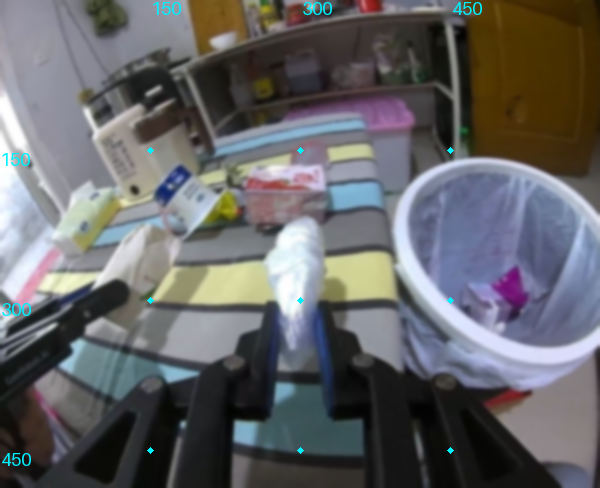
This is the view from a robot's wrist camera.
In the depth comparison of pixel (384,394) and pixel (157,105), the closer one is pixel (384,394).
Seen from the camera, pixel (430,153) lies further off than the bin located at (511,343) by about 111.5 centimeters.
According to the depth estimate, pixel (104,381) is 16.9 centimeters from the camera.
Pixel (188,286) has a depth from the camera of 23.2 centimeters.
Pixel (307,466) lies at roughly 10.8 centimeters from the camera.
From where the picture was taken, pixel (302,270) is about 12.3 centimeters away.
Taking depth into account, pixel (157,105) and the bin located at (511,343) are 57.0 centimeters apart.
